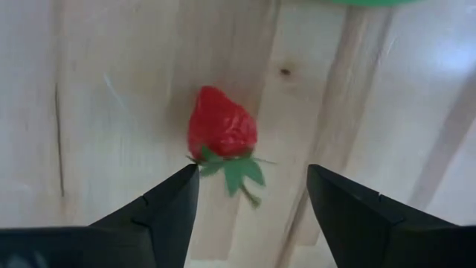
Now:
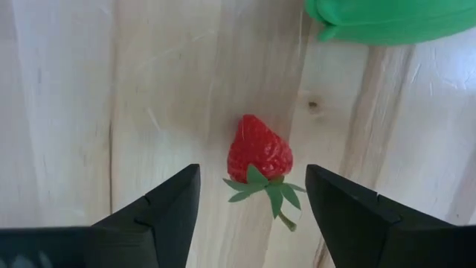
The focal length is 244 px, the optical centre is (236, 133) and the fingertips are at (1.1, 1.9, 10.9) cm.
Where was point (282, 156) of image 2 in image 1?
[241, 127]
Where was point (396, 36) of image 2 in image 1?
out of view
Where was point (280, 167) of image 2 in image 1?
[240, 139]
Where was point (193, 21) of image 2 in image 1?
out of view
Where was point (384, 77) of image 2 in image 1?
[360, 45]
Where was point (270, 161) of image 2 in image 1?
[229, 133]
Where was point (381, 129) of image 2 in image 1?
[356, 101]
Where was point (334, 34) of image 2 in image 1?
out of view
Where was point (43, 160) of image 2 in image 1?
out of view
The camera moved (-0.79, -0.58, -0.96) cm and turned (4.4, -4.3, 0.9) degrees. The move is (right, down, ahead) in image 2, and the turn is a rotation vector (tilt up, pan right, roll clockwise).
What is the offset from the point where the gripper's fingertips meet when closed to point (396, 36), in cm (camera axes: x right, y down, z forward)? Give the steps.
In image 1: out of view, so can't triangulate
Depth ≈ 8.9 cm
Right of the camera = (x − centre x) × depth / focal length = (396 − 236) × 8.9 / 244 = 5.8 cm
Down from the camera = (y − centre y) × depth / focal length = (36 − 133) × 8.9 / 244 = -3.5 cm
Offset = (right, down, depth) − fingertips = (5.8, -3.5, 8.9) − (1.1, 1.9, 10.9) = (4.7, -5.4, -2.0) cm
Between the fingers? no
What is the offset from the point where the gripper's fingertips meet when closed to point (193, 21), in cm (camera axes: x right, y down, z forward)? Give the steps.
In image 1: out of view, so can't triangulate
Depth ≈ 11.1 cm
Right of the camera = (x − centre x) × depth / focal length = (193 − 236) × 11.1 / 244 = -2.0 cm
Down from the camera = (y − centre y) × depth / focal length = (21 − 133) × 11.1 / 244 = -5.1 cm
Offset = (right, down, depth) − fingertips = (-2.0, -5.1, 11.1) − (1.1, 1.9, 10.9) = (-3.1, -7.0, 0.2) cm
Between the fingers? no
